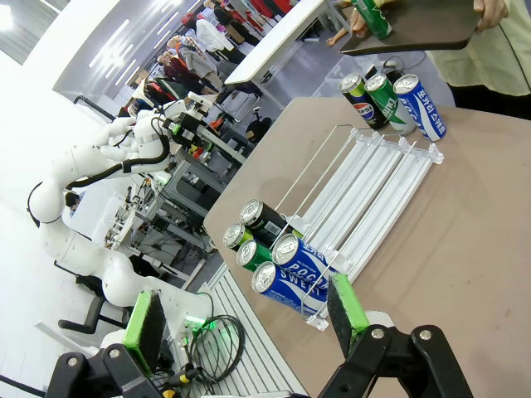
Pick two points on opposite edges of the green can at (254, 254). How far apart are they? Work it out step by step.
True size ≈ 4.9 cm
Edges: (246, 269), (261, 244)
Size in the image = sqrt((261 - 246)^2 + (269 - 244)^2) = 29 px
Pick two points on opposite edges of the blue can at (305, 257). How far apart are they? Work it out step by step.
True size ≈ 5.1 cm
Edges: (295, 276), (311, 247)
Size in the image = sqrt((311 - 295)^2 + (276 - 247)^2) = 33 px
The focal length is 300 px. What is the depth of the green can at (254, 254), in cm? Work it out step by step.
Distance from the camera = focal length * true size / size in the image = 300 * 4.9 / 29 = 50.7 cm
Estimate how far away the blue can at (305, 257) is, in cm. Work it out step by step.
Distance from the camera = focal length * true size / size in the image = 300 * 5.1 / 33 = 46.4 cm
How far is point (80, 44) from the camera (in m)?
3.206
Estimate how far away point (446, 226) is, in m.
0.413
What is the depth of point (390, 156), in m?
0.575
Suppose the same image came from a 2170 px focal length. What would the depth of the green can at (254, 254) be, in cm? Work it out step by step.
Distance from the camera = focal length * true size / size in the image = 2170 * 4.9 / 29 = 366.7 cm
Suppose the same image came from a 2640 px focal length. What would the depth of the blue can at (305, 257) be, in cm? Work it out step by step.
Distance from the camera = focal length * true size / size in the image = 2640 * 5.1 / 33 = 408.0 cm
